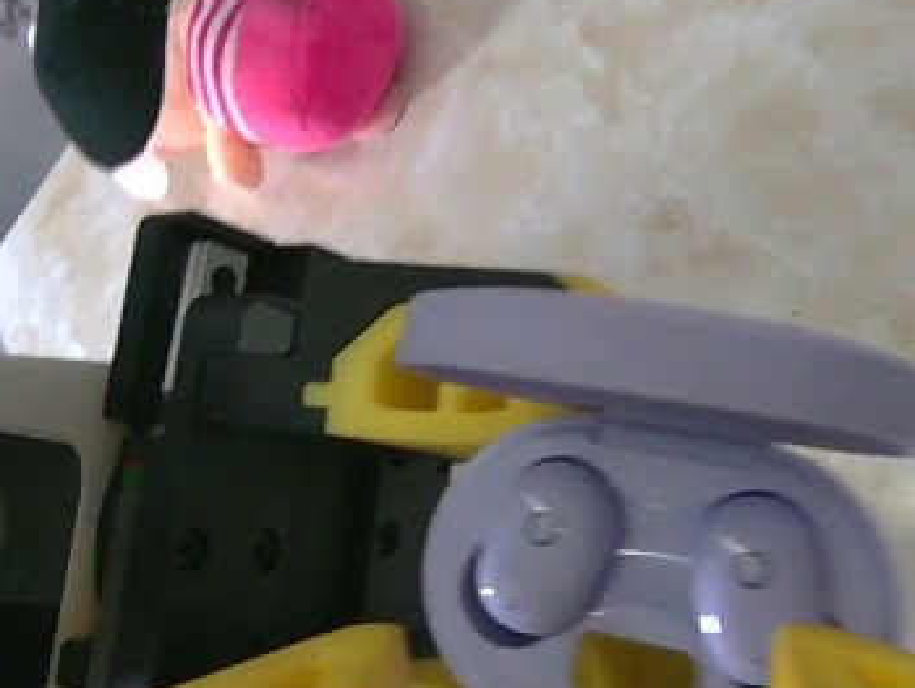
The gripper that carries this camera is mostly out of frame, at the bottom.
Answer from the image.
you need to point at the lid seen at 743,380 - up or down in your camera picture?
up
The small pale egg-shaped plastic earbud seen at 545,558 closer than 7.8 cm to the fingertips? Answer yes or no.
Yes.
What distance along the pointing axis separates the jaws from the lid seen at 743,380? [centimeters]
1.1
